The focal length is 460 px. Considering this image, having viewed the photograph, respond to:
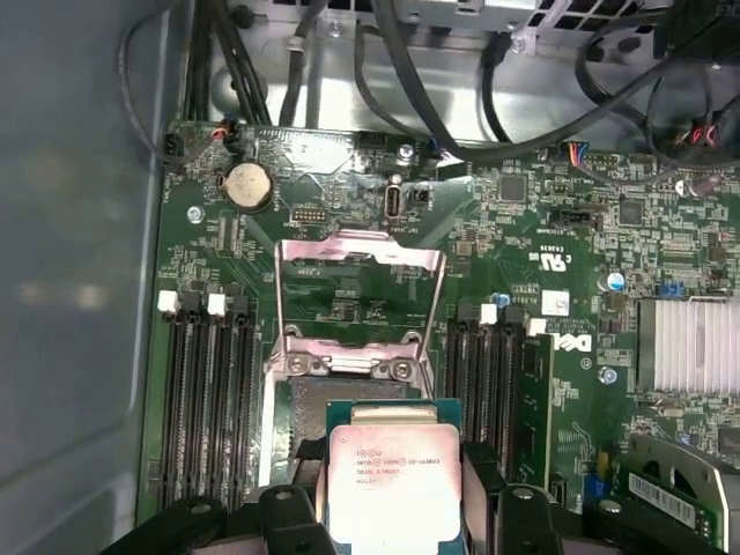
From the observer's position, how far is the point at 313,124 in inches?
9.14

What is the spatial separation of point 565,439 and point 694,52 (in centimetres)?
17.1

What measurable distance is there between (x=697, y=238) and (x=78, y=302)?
0.894ft

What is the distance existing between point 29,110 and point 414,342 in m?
0.162

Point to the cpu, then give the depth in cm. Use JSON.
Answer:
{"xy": [393, 476], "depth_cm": 14.5}

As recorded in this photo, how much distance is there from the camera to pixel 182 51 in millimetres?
227

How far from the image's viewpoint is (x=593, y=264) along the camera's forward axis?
220 millimetres

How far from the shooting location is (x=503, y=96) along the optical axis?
23.7 cm

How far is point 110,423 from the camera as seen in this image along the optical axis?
0.182 metres

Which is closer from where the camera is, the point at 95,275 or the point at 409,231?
the point at 95,275

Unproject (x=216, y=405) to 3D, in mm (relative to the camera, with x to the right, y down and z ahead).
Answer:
(-69, 55, 206)

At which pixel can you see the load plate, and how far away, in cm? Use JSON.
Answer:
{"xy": [360, 260], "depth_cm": 21.4}

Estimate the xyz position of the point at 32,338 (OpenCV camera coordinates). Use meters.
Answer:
(-0.100, 0.016, 0.135)

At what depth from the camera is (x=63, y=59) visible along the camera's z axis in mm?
142

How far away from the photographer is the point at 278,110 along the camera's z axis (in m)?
0.233

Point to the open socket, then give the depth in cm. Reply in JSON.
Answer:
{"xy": [302, 414], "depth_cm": 20.5}

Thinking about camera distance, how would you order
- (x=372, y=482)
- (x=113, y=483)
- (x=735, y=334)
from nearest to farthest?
(x=372, y=482) → (x=113, y=483) → (x=735, y=334)

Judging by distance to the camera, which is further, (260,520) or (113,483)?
(113,483)

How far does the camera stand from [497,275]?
0.714 ft

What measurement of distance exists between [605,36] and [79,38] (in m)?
0.239
